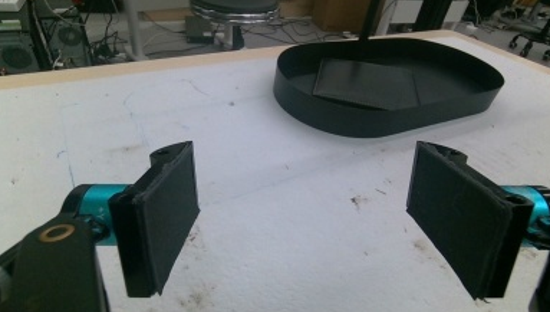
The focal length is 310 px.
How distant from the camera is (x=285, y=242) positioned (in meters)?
0.194

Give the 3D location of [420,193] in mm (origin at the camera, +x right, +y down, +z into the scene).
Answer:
(47, 12, 100)

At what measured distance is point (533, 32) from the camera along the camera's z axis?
112.14 inches

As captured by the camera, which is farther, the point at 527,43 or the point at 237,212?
the point at 527,43

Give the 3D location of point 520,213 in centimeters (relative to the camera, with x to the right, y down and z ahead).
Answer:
(5.3, 1.2, 6.6)

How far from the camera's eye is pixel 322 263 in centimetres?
18.5

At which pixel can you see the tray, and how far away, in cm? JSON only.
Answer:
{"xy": [374, 122], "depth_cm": 28.2}

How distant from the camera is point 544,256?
209mm

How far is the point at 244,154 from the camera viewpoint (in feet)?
0.834

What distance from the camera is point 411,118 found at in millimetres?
300

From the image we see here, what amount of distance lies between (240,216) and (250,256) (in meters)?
0.031

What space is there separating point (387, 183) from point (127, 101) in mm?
245

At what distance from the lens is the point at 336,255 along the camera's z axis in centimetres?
19.1

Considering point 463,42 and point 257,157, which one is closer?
point 257,157

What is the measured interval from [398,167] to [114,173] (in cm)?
22.4

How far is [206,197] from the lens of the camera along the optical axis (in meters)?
0.214

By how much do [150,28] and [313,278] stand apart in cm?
233.9

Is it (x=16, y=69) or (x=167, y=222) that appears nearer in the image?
(x=167, y=222)
